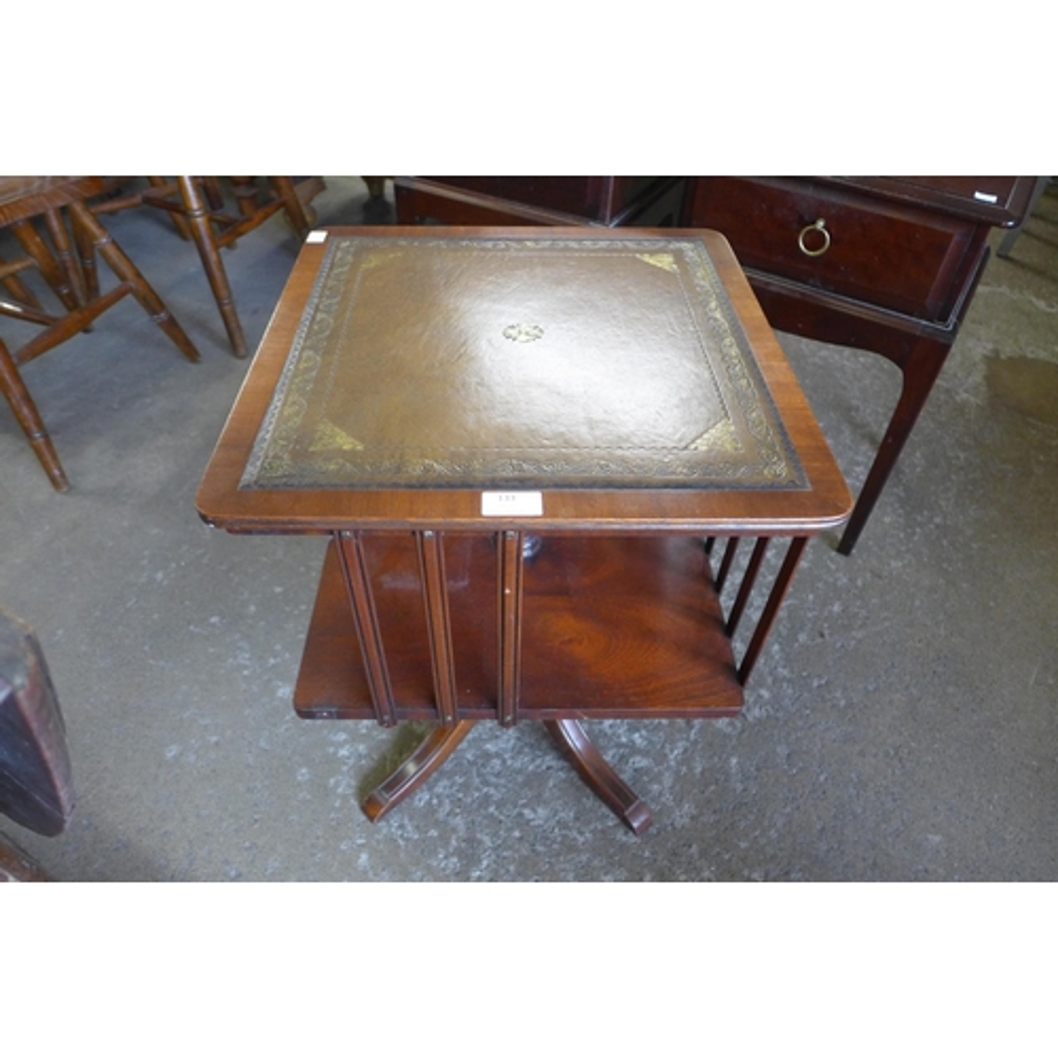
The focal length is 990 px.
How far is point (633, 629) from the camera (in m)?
0.931
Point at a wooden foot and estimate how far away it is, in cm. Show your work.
Location: (599, 773)
Edges: (553, 720), (646, 828)
Apparent span = sqrt((646 - 553)**2 + (828 - 720)**2) = 143 px
Physical span ~ 14.9 cm
Distance from the camera = focal length * physical span / apparent span = 990 * 14.9 / 143 = 103.2 cm
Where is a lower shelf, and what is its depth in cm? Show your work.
Location: (566, 631)
Edges: (307, 635), (722, 631)
Apparent span = sqrt((722 - 307)**2 + (635 - 631)**2) = 415 px
Physical span ~ 38.8 cm
Distance from the camera = focal length * physical span / apparent span = 990 * 38.8 / 415 = 92.6 cm
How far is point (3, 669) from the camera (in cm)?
55.9
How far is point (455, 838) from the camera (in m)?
1.023
